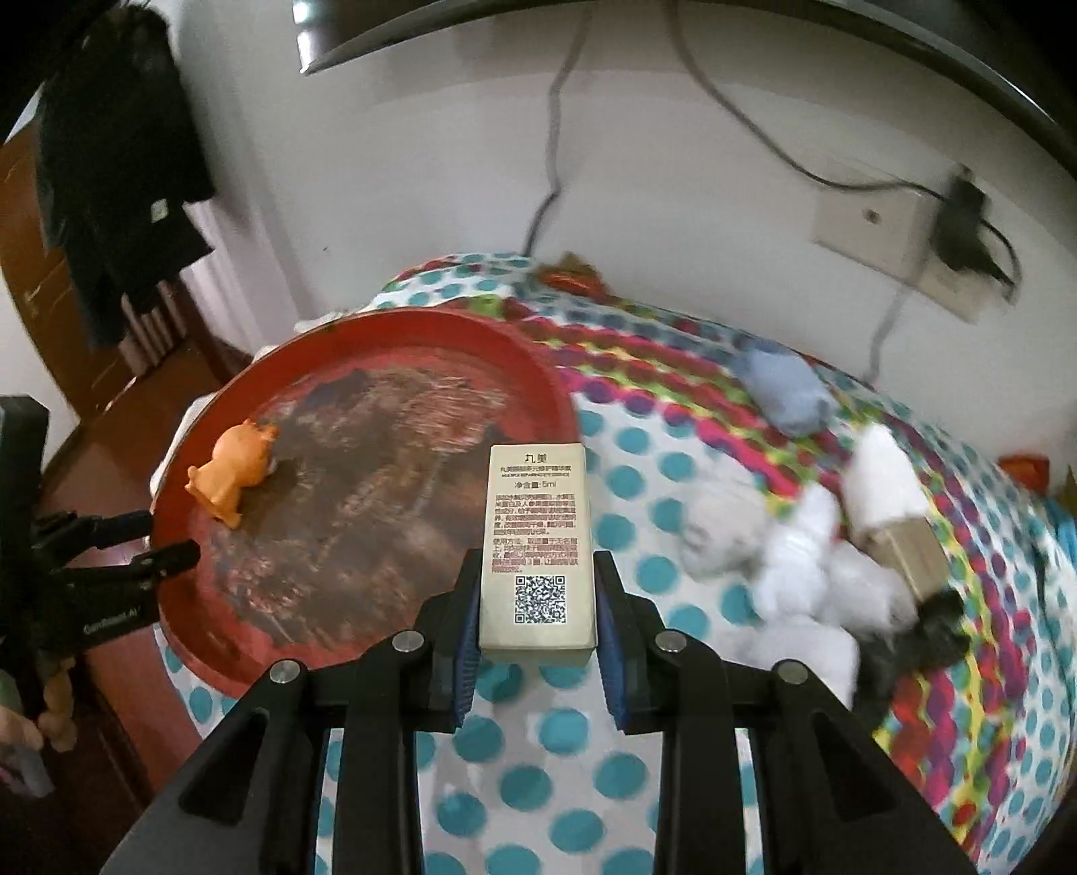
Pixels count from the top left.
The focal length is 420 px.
the pale printed box range from camera: 4 in
the pale printed box grasp width: 1 in
the spotted tablecloth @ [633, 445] depth value: 11 in
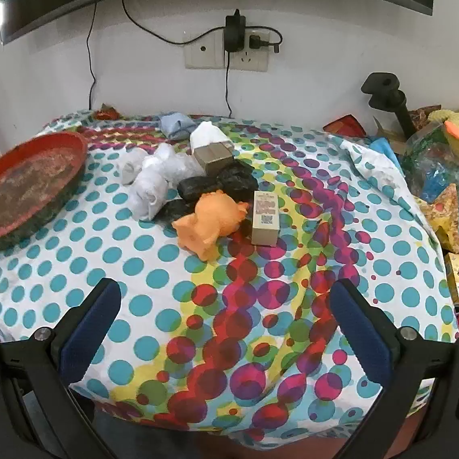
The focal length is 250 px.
the small carton range from camera: 10 in
the small carton grasp width: 1 in
the brown box depth value: 13 in
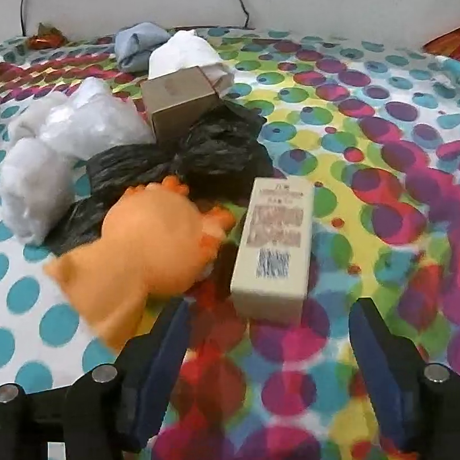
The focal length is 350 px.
the orange toy animal range from camera: 5 in
the cream printed box grasp width: 1 in
the brown carton depth value: 8 in
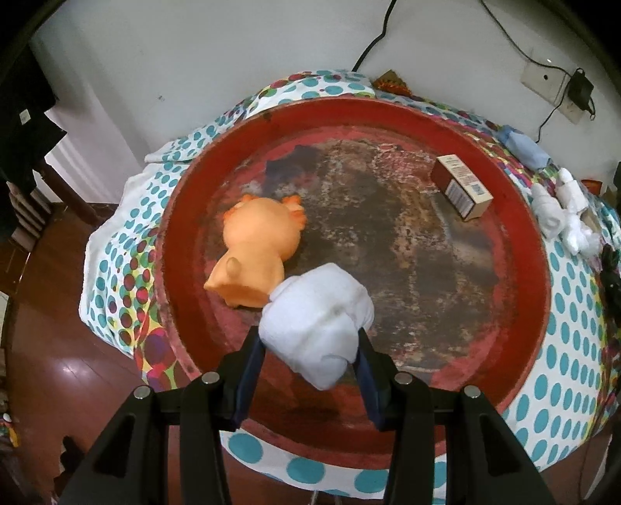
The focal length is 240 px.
the polka-dot tablecloth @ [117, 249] range from camera: 13 in
the orange toy animal grasp width: 2 in
the small carton depth value: 7 in
